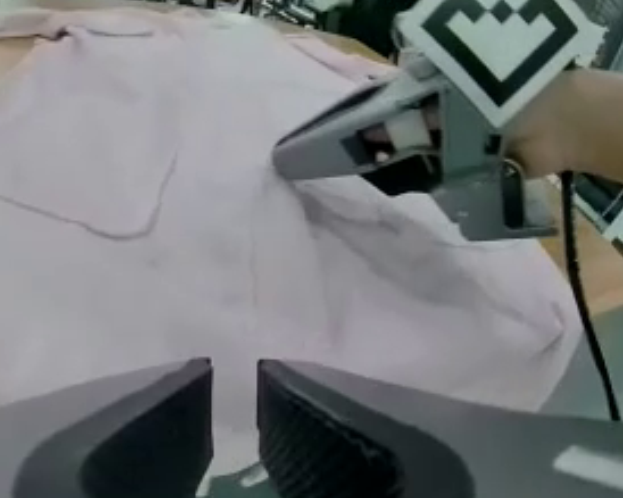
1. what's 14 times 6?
14 times 6 is 84.
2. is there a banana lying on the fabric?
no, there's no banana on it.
3. Find the distance between the point at (487, 246) and the camera.
0.294 m.
4. Which is further off, the shirt at (119, 187) or the point at (44, 364)?
The shirt at (119, 187).
5. How far is the shirt at (119, 187) away from the point at (412, 208)?
0.228 m.
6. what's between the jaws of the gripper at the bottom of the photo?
nothing, they're open
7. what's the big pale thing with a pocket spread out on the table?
a shirt
